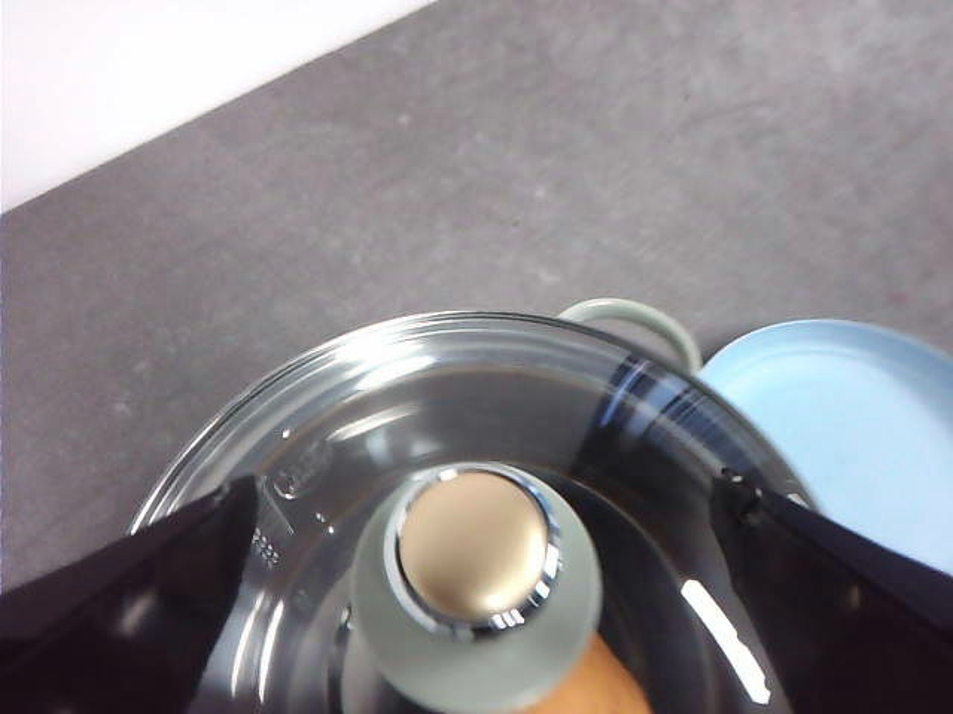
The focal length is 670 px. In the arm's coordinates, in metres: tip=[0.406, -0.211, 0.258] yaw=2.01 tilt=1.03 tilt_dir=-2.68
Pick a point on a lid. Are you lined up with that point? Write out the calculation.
Lid: at (547, 415)
Going straight down, the gripper lands at: (496, 583)
Gap right in the image ≈ 0.020 m
Gap up in the image ≈ 0.106 m
Image right, in the arm's axes = (cos(yaw), sin(yaw)) = (cos(2.01), sin(2.01)) = (-0.425, 0.905)
Image up, in the arm's axes = (-sin(yaw), cos(yaw)) = (-0.905, -0.425)
Move = gap right × image right + gap up × image up = 0.020 × (-0.425, 0.905) + 0.106 × (-0.905, -0.425) = (-0.104, -0.027) m
Goal = tip + move = (0.406, -0.211) + (-0.104, -0.027) = (0.302, -0.238) m
Length of the move = √((-0.104)² + (-0.027)²) = 0.107 m
Lined up (within 0.02 m)? 0.107 ≥ 0.02, so no
